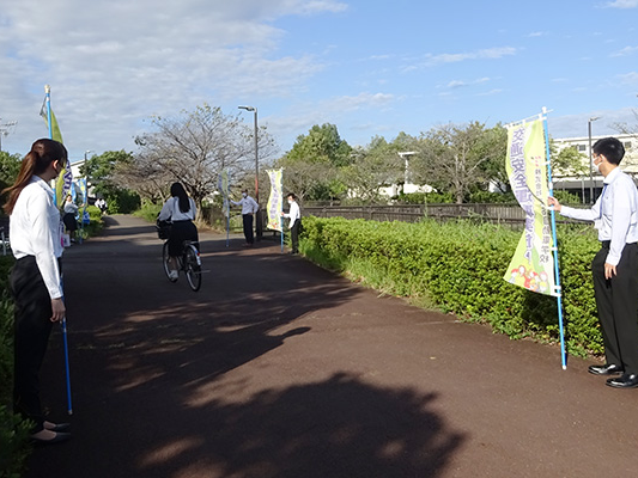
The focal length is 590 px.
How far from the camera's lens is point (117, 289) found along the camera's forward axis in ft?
31.4

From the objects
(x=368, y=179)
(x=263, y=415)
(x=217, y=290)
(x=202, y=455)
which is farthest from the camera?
(x=368, y=179)

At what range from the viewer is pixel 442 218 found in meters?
13.0

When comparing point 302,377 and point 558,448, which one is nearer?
point 558,448

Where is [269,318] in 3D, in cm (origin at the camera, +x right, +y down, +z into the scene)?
(-62, 100, 738)

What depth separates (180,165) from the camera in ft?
104

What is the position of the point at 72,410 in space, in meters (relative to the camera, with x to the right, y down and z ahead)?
(-1.76, 1.23, 4.24)

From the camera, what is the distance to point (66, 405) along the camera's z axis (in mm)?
4346

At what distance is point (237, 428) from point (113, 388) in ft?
4.63

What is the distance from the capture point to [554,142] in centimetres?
5104

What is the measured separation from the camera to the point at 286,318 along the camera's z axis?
24.2 ft

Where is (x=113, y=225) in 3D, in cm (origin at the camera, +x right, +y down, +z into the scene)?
(-1314, -88, 3776)

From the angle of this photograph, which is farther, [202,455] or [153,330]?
[153,330]

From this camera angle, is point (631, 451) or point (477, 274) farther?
point (477, 274)

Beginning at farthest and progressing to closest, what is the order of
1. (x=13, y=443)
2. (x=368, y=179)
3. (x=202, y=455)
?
1. (x=368, y=179)
2. (x=202, y=455)
3. (x=13, y=443)

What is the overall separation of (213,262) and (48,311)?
10219 mm

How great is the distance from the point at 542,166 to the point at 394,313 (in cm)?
308

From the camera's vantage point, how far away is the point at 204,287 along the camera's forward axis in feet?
32.2

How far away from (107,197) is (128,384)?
66.8m

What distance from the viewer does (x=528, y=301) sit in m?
6.02

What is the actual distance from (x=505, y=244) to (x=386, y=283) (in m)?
2.84

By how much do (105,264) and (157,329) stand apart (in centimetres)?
726

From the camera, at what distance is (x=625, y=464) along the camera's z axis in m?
3.32
